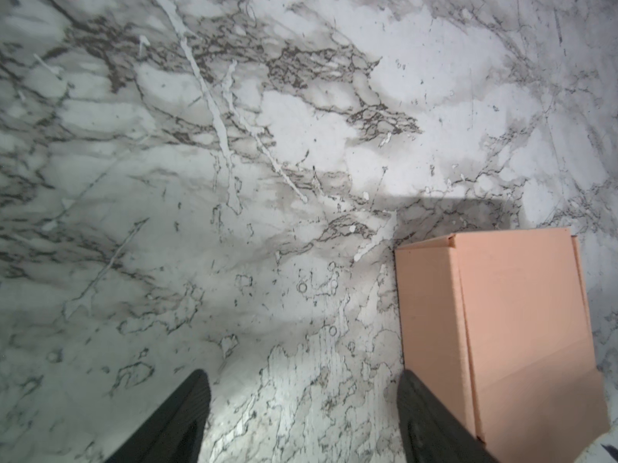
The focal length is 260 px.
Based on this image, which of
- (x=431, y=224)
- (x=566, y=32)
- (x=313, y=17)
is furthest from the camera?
(x=566, y=32)

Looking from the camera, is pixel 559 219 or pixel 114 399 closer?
pixel 114 399

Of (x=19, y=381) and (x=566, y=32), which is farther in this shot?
(x=566, y=32)

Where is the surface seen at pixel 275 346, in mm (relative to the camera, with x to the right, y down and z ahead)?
(-17, 55, 131)

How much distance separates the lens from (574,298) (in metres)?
0.182

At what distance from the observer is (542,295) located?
0.538 ft

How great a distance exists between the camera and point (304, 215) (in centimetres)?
14.6

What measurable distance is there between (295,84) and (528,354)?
19.4 centimetres

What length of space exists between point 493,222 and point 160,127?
0.839 ft

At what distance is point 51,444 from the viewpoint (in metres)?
0.087

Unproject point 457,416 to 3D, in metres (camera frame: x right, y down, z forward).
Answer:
(0.074, 0.086, 0.131)

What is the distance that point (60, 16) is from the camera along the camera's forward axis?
0.102 metres

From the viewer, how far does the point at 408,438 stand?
84 mm

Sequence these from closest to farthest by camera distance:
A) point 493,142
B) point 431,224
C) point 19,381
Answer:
point 19,381
point 431,224
point 493,142

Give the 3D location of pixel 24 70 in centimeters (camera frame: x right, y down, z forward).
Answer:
(-10.9, -5.7, 9.5)

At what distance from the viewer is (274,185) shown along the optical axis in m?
0.140

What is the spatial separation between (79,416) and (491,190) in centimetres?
29.8

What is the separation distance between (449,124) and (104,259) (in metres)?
0.245

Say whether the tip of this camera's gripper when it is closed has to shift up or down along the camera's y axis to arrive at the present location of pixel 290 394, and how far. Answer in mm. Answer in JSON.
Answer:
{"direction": "down", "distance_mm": 27}

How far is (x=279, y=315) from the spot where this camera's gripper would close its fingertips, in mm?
42

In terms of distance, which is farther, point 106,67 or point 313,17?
point 313,17

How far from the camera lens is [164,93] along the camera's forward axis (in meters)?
0.118

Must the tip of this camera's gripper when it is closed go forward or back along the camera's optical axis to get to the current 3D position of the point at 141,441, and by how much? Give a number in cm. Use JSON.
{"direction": "back", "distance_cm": 3.4}

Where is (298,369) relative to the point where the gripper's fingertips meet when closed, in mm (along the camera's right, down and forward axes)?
(-2, 16, 41)

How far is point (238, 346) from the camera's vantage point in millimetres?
122

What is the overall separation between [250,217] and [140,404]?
87 mm

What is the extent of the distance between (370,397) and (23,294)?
170 mm
